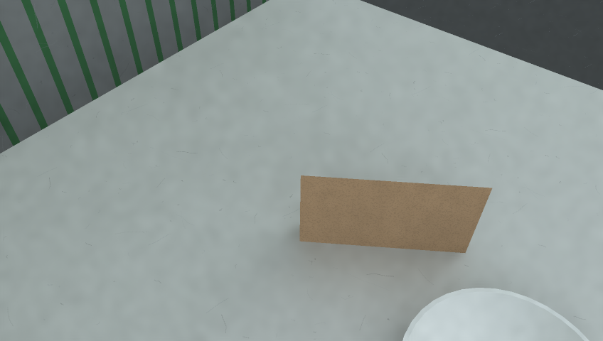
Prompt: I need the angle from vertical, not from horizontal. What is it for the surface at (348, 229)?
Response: roughly 0 degrees

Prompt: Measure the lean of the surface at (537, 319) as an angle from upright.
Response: roughly 42 degrees

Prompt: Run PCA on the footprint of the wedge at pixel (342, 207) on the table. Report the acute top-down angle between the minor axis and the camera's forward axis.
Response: roughly 5 degrees

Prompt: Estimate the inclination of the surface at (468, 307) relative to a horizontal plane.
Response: roughly 47 degrees

